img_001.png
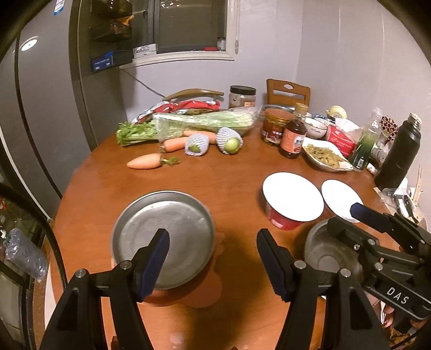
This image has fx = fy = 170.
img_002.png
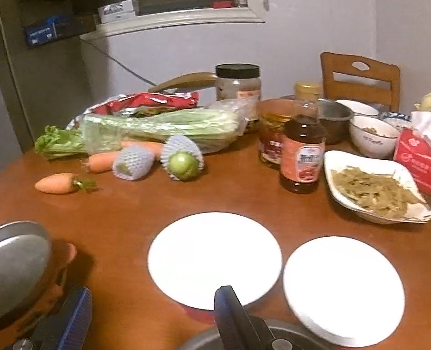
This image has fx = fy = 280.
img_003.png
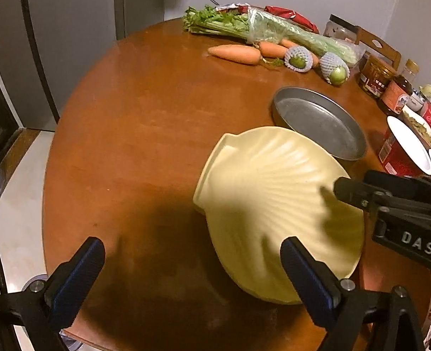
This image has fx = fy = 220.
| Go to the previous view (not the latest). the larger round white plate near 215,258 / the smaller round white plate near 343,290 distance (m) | 0.12 |
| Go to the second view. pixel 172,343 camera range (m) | 0.20 |
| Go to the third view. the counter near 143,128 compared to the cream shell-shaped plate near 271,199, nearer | cream shell-shaped plate |
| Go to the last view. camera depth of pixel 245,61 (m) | 0.33 |
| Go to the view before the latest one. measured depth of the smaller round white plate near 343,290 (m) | 0.21 |
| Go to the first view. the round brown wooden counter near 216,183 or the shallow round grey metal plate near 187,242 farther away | round brown wooden counter |
